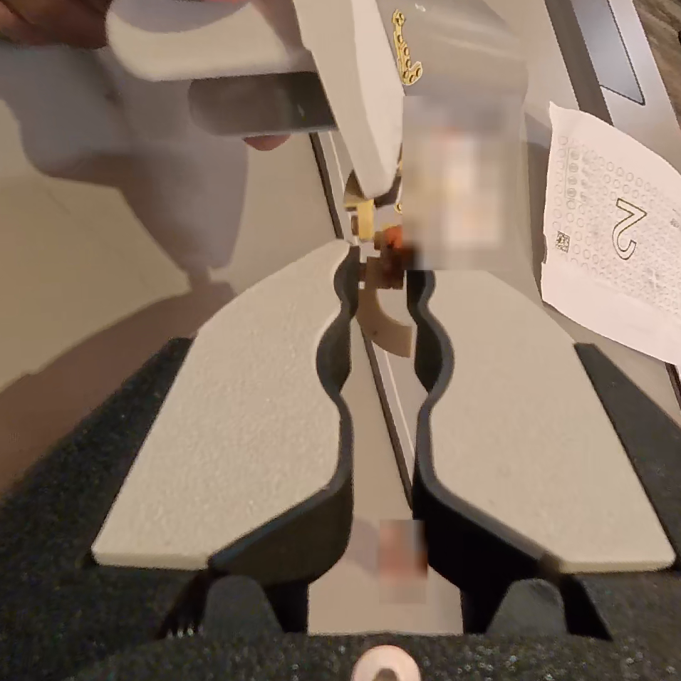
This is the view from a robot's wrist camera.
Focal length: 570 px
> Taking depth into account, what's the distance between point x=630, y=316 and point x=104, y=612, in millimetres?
360
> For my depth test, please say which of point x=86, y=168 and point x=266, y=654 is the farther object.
point x=86, y=168
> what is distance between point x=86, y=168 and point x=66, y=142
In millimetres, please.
10
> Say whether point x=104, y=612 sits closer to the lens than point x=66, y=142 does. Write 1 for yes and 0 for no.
1
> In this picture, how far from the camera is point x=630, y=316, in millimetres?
352
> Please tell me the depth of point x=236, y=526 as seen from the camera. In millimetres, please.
70
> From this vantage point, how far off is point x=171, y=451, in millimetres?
79
